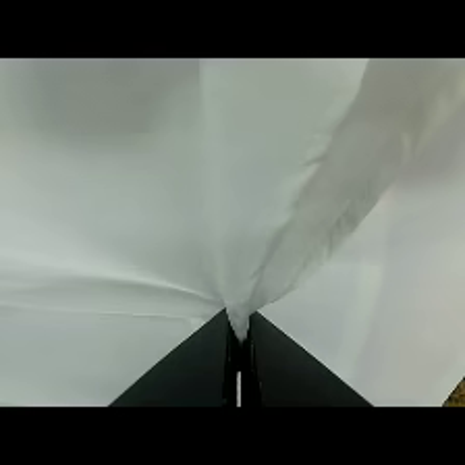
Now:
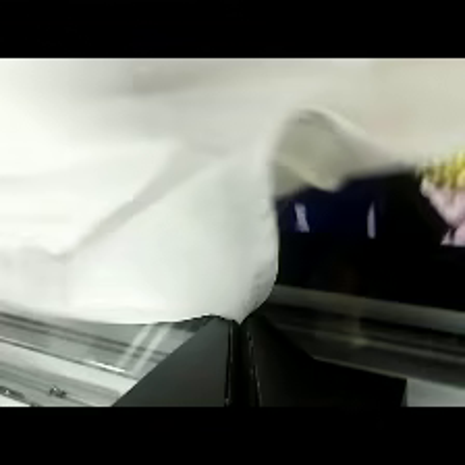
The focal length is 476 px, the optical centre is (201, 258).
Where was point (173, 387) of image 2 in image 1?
on the gripper
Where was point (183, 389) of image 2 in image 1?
on the gripper
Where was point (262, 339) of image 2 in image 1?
on the gripper
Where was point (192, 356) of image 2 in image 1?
on the gripper
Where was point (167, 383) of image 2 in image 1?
on the gripper
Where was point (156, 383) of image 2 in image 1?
on the gripper
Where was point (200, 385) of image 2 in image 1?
on the gripper
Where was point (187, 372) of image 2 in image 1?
on the gripper
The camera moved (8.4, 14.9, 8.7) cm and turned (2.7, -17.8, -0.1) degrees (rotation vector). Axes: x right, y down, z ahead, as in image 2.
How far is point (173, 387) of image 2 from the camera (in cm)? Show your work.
Match in image 1: it moves with the camera, so can't triangulate
Depth ≈ 11.0 cm
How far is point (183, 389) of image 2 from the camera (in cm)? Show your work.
Match in image 1: it moves with the camera, so can't triangulate
Depth ≈ 10.9 cm
